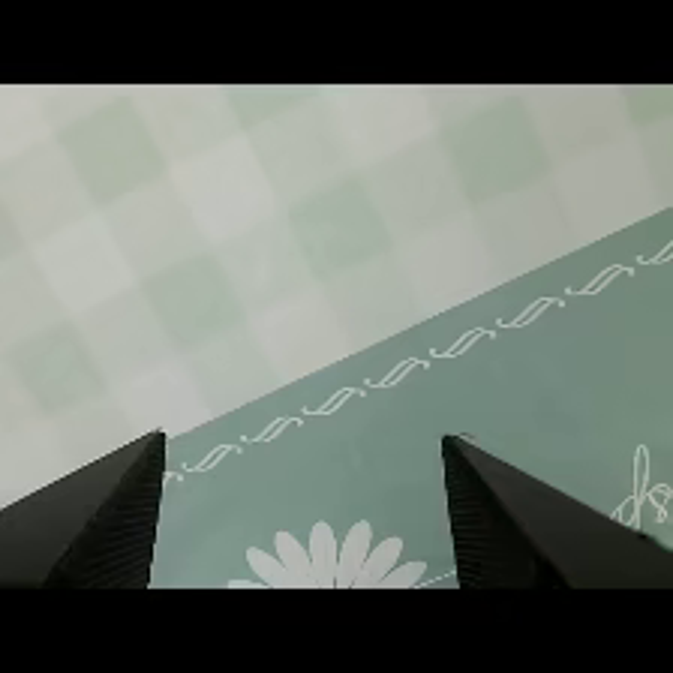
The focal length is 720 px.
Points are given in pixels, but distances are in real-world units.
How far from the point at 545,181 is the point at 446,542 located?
0.188 m

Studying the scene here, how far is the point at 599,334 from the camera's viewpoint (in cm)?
34.6

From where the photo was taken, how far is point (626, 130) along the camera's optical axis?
0.320 meters

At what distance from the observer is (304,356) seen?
1.154 feet

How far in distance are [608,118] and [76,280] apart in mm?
254

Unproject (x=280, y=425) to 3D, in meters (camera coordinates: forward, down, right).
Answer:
(0.362, 0.039, -0.016)

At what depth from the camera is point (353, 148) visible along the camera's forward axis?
12.77 inches

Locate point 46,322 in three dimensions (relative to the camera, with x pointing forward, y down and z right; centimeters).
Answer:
(35.0, -1.2, -12.9)

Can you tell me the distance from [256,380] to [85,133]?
13.9cm

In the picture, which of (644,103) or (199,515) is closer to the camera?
(644,103)

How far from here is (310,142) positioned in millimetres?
324

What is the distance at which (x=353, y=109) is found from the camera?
32.0cm

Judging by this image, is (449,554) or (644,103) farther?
(449,554)

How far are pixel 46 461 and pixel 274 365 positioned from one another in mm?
129

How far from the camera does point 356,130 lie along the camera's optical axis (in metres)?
0.322

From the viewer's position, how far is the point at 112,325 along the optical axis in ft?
1.146

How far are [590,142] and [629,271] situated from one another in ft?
0.207

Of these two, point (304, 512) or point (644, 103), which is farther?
point (304, 512)

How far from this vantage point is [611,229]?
0.332m

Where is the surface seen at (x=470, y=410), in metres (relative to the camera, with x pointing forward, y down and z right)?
(0.358, 0.031, 0.078)

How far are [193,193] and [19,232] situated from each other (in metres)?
0.085
